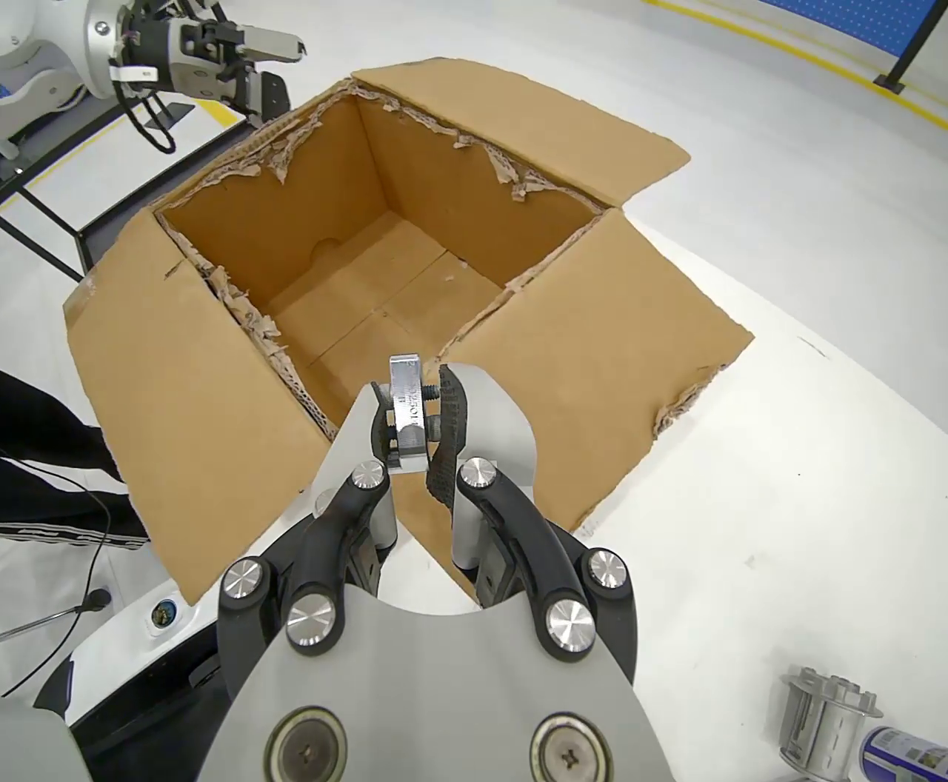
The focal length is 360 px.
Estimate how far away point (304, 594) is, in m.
0.06
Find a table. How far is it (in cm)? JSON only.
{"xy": [815, 482], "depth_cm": 29.0}
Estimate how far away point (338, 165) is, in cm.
39.5
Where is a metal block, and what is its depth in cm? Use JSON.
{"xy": [406, 413], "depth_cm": 11.6}
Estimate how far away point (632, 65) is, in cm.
171.5
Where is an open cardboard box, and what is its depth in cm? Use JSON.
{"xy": [593, 348], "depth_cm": 20.9}
